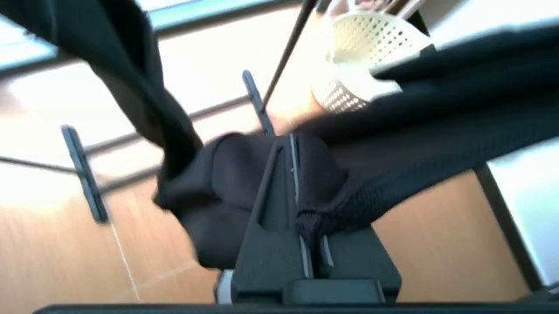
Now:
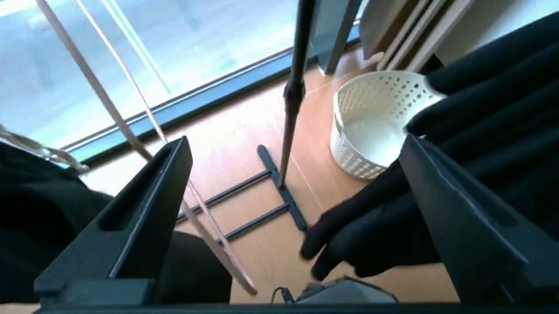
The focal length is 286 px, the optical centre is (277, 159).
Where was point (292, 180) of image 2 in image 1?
[272, 107]
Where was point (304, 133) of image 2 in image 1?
[289, 65]
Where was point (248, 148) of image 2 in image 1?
[234, 70]
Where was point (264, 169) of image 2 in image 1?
[246, 93]
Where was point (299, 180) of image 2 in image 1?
[279, 109]
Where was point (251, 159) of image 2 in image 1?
[237, 81]
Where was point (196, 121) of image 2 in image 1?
[181, 34]
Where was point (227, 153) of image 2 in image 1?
[212, 71]
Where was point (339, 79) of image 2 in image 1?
[328, 19]
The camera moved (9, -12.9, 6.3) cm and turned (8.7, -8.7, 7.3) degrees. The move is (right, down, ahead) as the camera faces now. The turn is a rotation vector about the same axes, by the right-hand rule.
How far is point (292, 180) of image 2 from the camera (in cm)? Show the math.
In image 1: (272, 107)
Lens distortion: small
With the camera's turn undone = (272, 107) rotated by (-8.7, 8.7, -7.3) degrees = (312, 149)
Parallax in y = 149 − 180 = -31 px
Pixels from centre = 149 − 159 = -10 px
Depth = (focal length × move down − pixels from centre × move ahead) ÷ parallax = (286 × (-12.9) − (-10) × 6.3) ÷ (-31) = (-3689.4 − (-63)) ÷ (-31) = -3626.4 ÷ (-31) = 117.0 cm
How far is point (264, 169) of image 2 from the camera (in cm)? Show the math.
In image 1: (246, 93)
Lens distortion: small
With the camera's turn undone = (246, 93) rotated by (-8.7, 8.7, -7.3) degrees = (285, 139)
Parallax in y = 139 − 169 = -30 px
Pixels from centre = 139 − 159 = -20 px
Depth = (focal length × move down − pixels from centre × move ahead) ÷ parallax = (286 × (-12.9) − (-20) × 6.3) ÷ (-30) = (-3689.4 − (-126)) ÷ (-30) = -3563.4 ÷ (-30) = 118.8 cm
